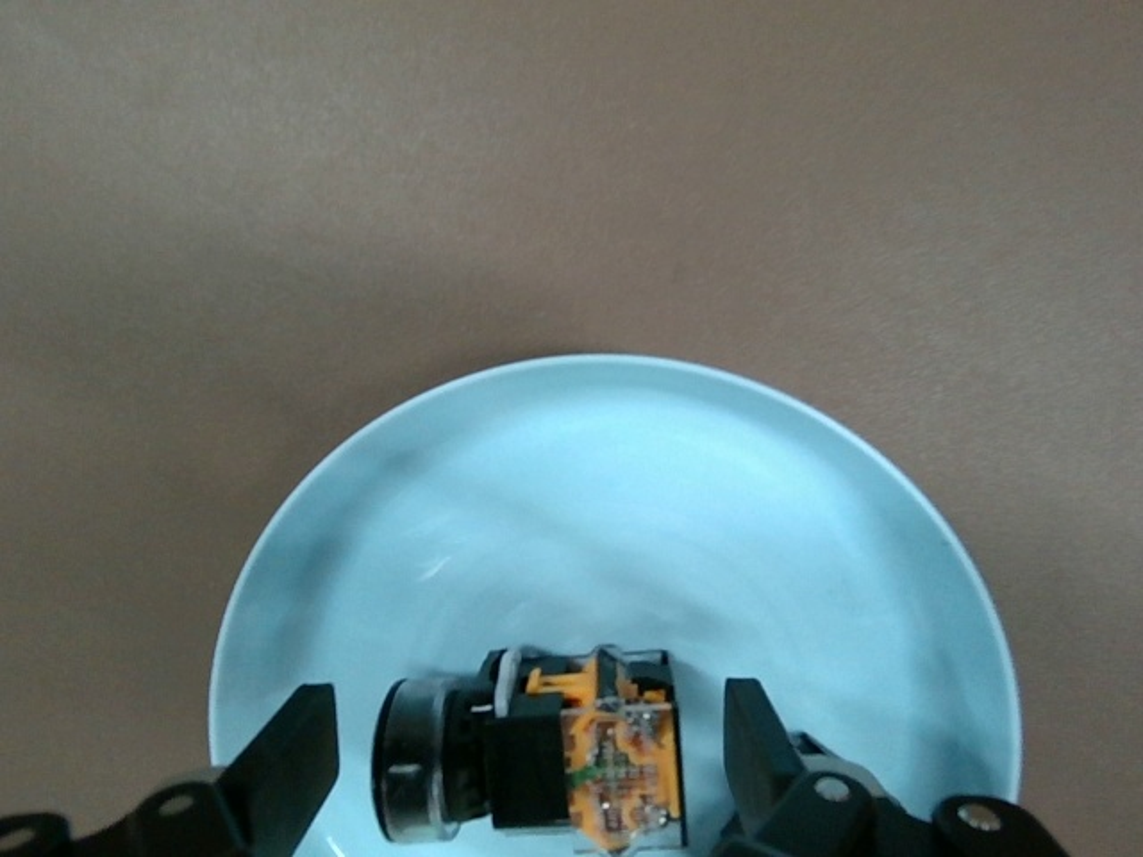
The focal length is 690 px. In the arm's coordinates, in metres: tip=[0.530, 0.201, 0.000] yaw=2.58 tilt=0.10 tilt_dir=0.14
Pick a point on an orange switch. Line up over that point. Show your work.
Orange switch: at (534, 765)
Where the gripper would land: (533, 698)
Gap right in the image: about 0.003 m
Gap up in the image: about -0.004 m
Image right, in the arm's axes = (cos(yaw), sin(yaw)) = (cos(2.58), sin(2.58)) = (-0.846, 0.533)
Image up, in the arm's axes = (-sin(yaw), cos(yaw)) = (-0.533, -0.846)
Move = gap right * image right + gap up * image up = 0.003 * (-0.846, 0.533) + (-0.004) * (-0.533, -0.846) = (0.000, 0.005) m
Goal = tip + move = (0.530, 0.201) + (0.000, 0.005) = (0.530, 0.206) m
Length of the move = sqrt(0.000^2 + 0.005^2) = 0.005 m
Lined up already (within 0.02 m)? 0.005 < 0.02, so yes
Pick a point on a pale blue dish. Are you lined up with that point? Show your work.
Pale blue dish: at (625, 481)
Where the gripper would land: (533, 698)
Gap right in the image: about 0.022 m
Gap up in the image: about 0.052 m
Image right, in the arm's axes = (cos(yaw), sin(yaw)) = (cos(2.58), sin(2.58)) = (-0.846, 0.533)
Image up, in the arm's axes = (-sin(yaw), cos(yaw)) = (-0.533, -0.846)
Move = gap right * image right + gap up * image up = 0.022 * (-0.846, 0.533) + 0.052 * (-0.533, -0.846) = (-0.046, -0.032) m
Goal = tip + move = (0.530, 0.201) + (-0.046, -0.032) = (0.484, 0.169) m
Length of the move = sqrt((-0.046)^2 + (-0.032)^2) = 0.056 m
Lined up (within 0.02 m)? 0.056 >= 0.02, so no
